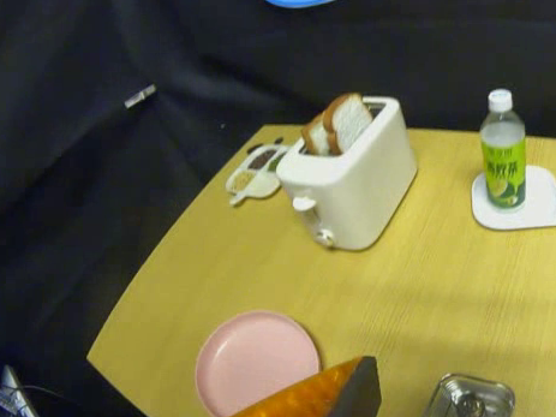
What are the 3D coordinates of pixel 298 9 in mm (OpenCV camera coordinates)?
(-7, -473, 752)

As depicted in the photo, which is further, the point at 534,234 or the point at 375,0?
the point at 375,0

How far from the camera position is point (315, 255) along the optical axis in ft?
2.097

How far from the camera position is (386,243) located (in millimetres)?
586

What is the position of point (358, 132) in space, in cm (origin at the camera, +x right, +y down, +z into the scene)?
(11.6, -13.0, 57.6)

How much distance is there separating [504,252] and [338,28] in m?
0.603

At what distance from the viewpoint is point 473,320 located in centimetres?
41.9

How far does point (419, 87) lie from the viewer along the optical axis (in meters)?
0.745

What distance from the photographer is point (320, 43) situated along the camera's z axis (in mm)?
796

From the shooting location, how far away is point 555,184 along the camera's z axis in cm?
49.6

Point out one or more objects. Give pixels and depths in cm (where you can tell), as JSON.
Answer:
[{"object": "drink bottle", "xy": [501, 152], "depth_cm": 43.8}, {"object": "wire cutlery holder", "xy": [464, 416]}, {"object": "pink plate", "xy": [258, 361], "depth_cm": 52.5}, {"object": "white toaster", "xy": [351, 179], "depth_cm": 51.9}, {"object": "white coaster", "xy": [519, 204], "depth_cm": 50.3}, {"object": "tabletop", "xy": [467, 305], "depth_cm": 43.8}]

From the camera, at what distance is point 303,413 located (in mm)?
107

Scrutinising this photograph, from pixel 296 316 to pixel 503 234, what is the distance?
334 mm

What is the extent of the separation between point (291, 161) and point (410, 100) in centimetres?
38.1

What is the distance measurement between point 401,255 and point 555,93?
46.0 cm

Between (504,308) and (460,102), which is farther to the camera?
(460,102)

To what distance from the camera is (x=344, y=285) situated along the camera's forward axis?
56.2 centimetres

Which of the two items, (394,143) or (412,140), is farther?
(412,140)
